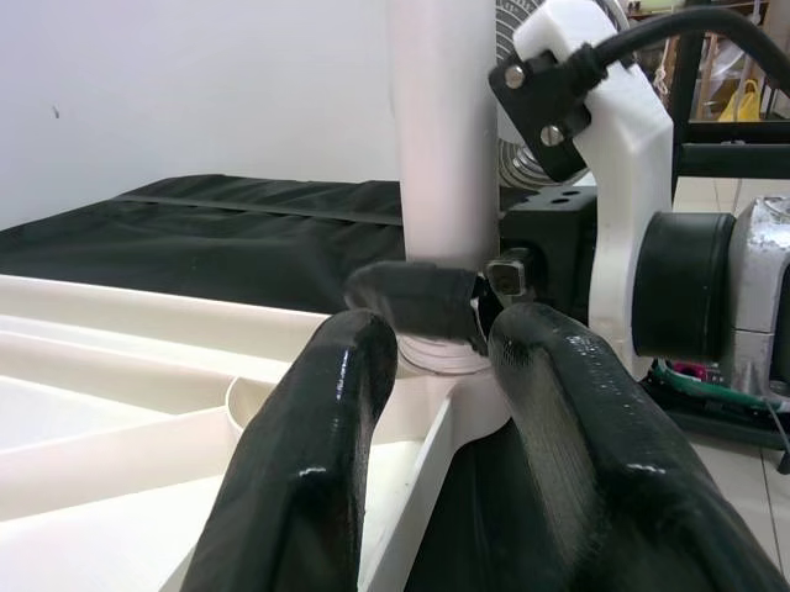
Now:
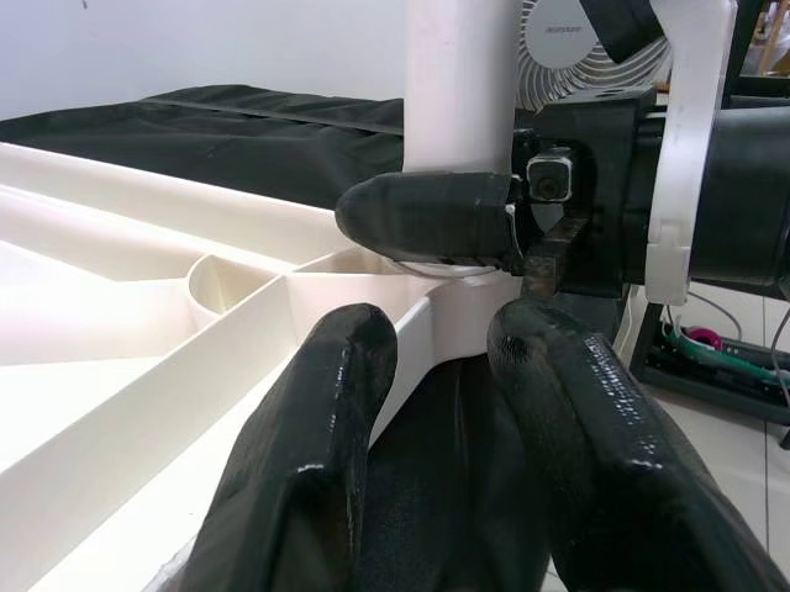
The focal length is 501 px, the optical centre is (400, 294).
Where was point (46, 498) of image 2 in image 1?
out of view
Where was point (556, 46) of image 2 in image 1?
hidden
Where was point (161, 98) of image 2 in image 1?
[135, 194]
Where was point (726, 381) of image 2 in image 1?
[716, 411]
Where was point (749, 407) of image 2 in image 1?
[743, 435]
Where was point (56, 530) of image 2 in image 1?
out of view
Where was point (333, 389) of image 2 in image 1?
on the gripper
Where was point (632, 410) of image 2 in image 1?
on the gripper
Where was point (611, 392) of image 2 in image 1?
on the gripper
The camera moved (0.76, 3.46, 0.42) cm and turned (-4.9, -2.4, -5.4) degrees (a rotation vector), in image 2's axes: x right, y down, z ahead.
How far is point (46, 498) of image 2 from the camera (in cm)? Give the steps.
Match in image 1: out of view, so can't triangulate
Depth ≈ 10.0 cm
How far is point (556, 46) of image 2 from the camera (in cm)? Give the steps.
Match in image 1: hidden, so can't triangulate
Depth ≈ 46.8 cm
